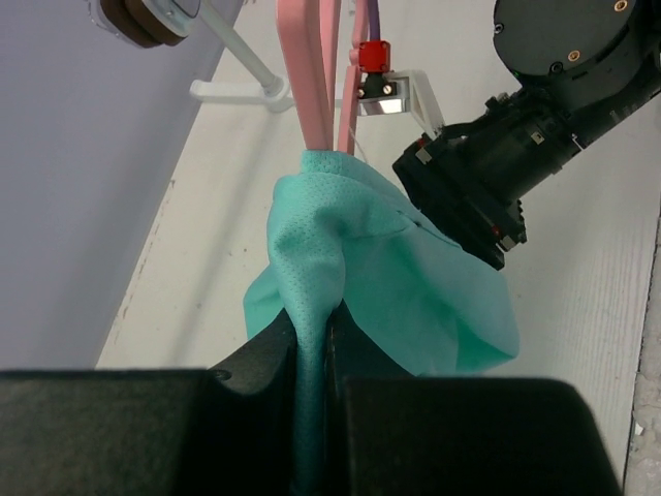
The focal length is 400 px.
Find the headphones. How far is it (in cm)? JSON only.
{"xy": [146, 23], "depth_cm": 41.5}
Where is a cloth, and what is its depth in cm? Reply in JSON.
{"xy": [347, 237], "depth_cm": 13.2}
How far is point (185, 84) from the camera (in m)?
0.738
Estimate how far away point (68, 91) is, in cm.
57.2
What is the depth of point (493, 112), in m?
0.257
